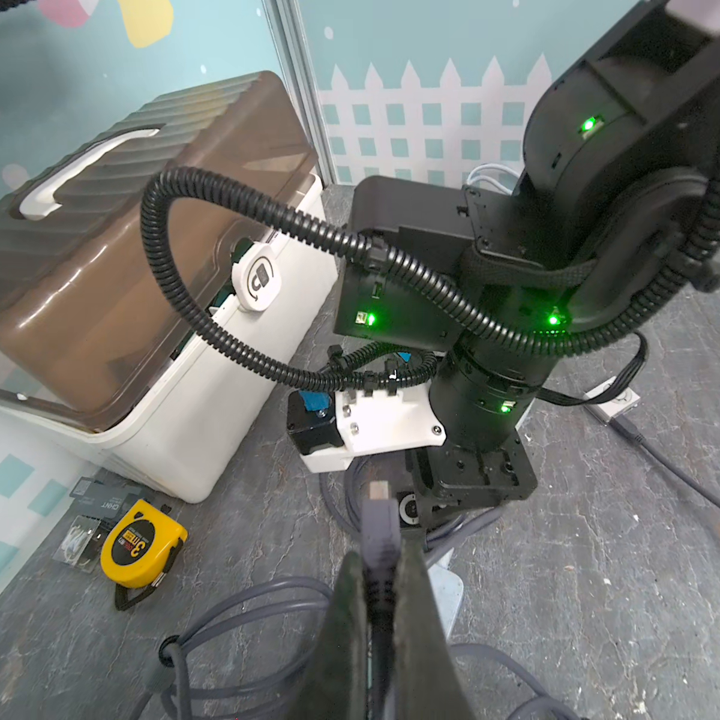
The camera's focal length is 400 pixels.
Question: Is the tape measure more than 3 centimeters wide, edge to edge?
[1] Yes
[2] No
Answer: [1] Yes

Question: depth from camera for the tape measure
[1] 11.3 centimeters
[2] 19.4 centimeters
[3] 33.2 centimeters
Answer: [3] 33.2 centimeters

